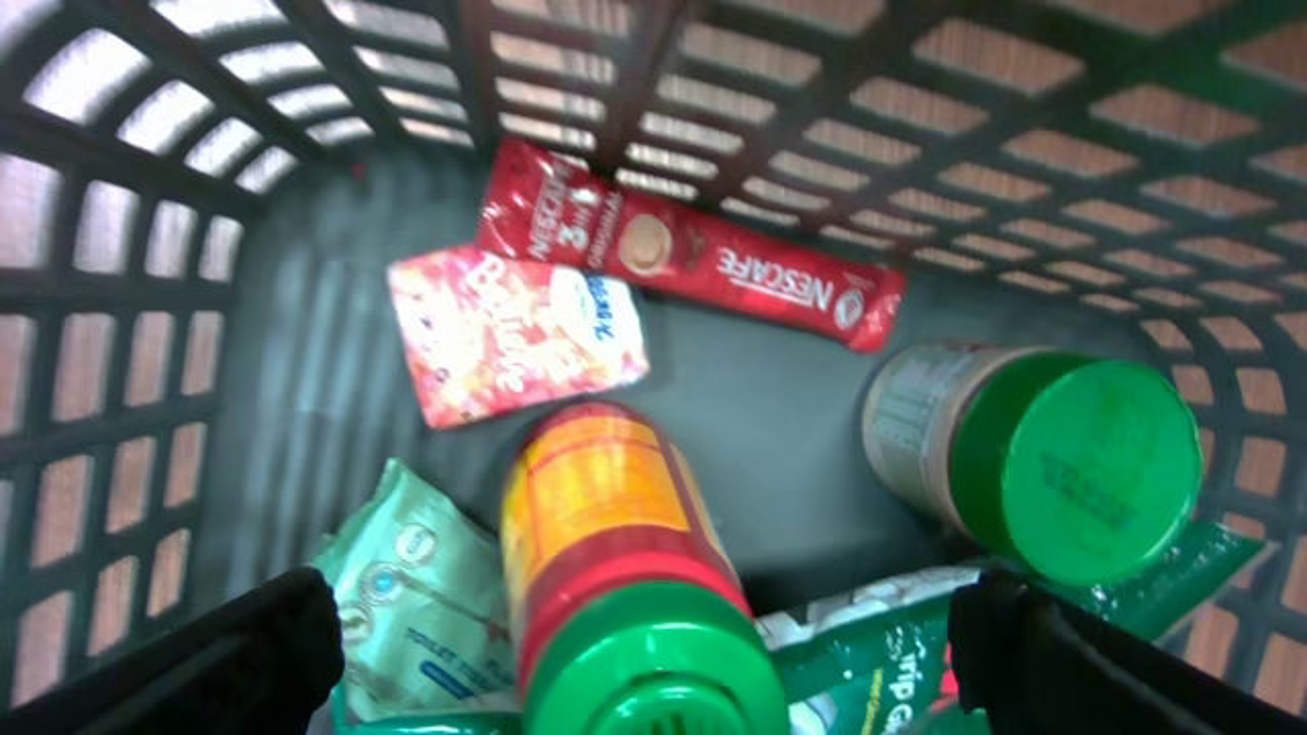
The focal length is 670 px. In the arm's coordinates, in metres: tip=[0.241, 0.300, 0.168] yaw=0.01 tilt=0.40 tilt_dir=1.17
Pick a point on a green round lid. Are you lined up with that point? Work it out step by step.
Green round lid: at (656, 666)
Where the gripper would land: (642, 585)
Error right in the image ~ 0.001 m
Error up in the image ~ -0.010 m
Image right, in the arm's axes = (cos(yaw), sin(yaw)) = (cos(0.01), sin(0.01)) = (1.000, 0.010)
Image up, in the arm's axes = (-sin(yaw), cos(yaw)) = (-0.010, 1.000)
Move = error right * image right + error up * image up = 0.001 * (1.000, 0.010) + (-0.010) * (-0.010, 1.000) = (0.001, -0.010) m
Goal = tip + move = (0.241, 0.300) + (0.001, -0.010) = (0.242, 0.290) m
Length of the move = sqrt(0.001**2 + (-0.010)**2) = 0.010 m
Lined up (within 0.02 m)? 0.010 < 0.02, so yes
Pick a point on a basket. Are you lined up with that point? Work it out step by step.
Basket: at (1024, 145)
Where the gripper would land: (642, 585)
Error right in the image ~ 0.085 m
Error up in the image ~ 0.076 m
Image right, in the arm's axes = (cos(yaw), sin(yaw)) = (cos(0.01), sin(0.01)) = (1.000, 0.010)
Image up, in the arm's axes = (-sin(yaw), cos(yaw)) = (-0.010, 1.000)
Move = error right * image right + error up * image up = 0.085 * (1.000, 0.010) + 0.076 * (-0.010, 1.000) = (0.084, 0.077) m
Goal = tip + move = (0.241, 0.300) + (0.084, 0.077) = (0.325, 0.377) m
Length of the move = sqrt(0.084**2 + 0.077**2) = 0.114 m
Lined up (within 0.02 m)? 0.114 >= 0.02, so no
